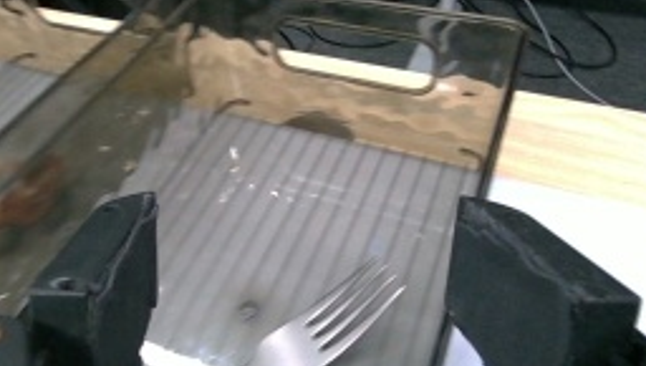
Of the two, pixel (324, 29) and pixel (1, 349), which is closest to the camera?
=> Pixel (1, 349).
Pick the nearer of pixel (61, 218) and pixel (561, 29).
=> Pixel (61, 218).
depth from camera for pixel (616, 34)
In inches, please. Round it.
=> 60 in.
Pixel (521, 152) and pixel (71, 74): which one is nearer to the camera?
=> Pixel (71, 74).
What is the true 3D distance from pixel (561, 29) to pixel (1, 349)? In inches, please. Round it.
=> 67 in.
